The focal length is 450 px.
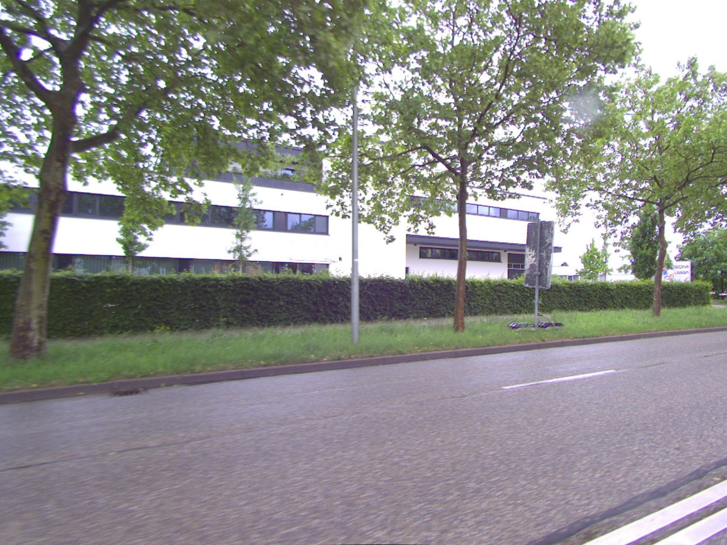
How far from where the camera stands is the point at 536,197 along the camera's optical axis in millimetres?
42727

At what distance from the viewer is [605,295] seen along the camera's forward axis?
24063mm

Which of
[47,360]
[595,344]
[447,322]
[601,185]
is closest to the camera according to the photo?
[47,360]

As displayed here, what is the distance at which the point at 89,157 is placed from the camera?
43.7ft

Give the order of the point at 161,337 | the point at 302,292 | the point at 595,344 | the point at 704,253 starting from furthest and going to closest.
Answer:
the point at 704,253, the point at 302,292, the point at 595,344, the point at 161,337

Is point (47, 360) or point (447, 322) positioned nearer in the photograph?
point (47, 360)

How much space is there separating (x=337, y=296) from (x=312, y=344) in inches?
248

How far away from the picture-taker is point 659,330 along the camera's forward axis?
50.4 feet

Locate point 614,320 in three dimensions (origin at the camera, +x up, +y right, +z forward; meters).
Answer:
(-1.61, 8.80, 15.34)

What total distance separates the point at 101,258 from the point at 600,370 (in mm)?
26423

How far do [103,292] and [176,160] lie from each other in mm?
4102

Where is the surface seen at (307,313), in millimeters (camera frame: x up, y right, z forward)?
(-1355, -1913, 15518)

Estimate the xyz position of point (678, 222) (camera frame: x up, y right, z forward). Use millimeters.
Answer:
(2825, 18579, 25706)

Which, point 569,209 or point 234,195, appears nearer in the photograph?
point 569,209

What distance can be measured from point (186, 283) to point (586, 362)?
11.0m

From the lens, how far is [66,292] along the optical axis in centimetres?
1210

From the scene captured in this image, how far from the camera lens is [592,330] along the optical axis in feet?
45.0

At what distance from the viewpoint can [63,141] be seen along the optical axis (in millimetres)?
8320

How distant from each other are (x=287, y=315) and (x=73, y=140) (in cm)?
795

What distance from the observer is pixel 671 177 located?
699 inches

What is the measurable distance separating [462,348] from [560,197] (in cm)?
1193

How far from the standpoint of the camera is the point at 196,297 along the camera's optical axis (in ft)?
45.3

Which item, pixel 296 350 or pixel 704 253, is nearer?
pixel 296 350
